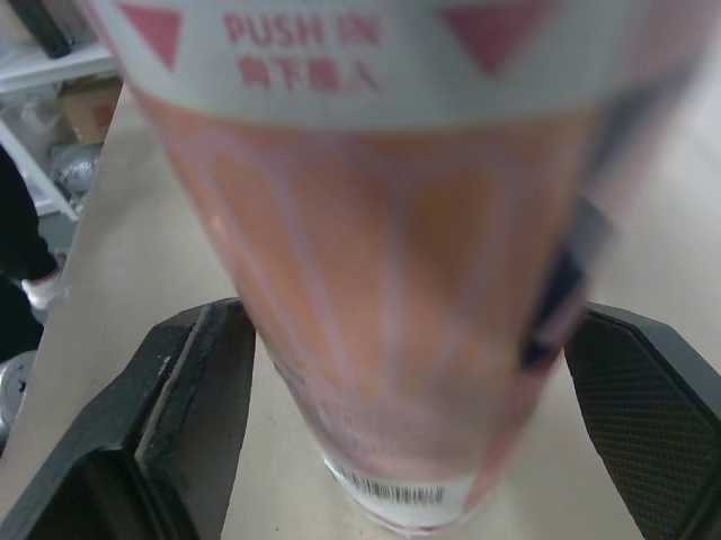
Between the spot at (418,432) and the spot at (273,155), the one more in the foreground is the spot at (273,155).
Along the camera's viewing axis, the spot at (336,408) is seventy-one millimetres out.
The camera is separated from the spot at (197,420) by sixty-two millimetres.
